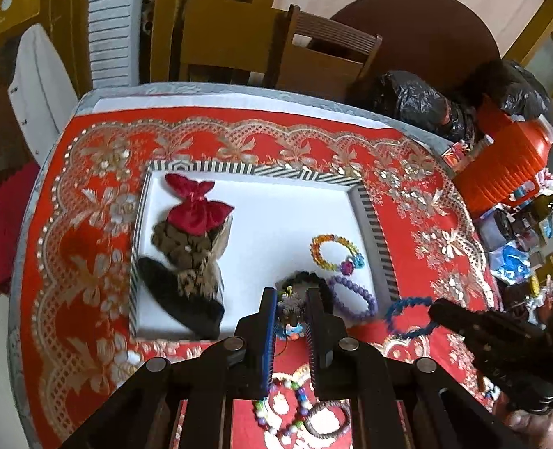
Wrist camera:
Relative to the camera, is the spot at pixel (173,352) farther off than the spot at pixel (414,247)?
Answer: No
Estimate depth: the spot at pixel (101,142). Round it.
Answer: Roughly 33 cm.
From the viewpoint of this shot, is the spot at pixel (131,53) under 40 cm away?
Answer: No
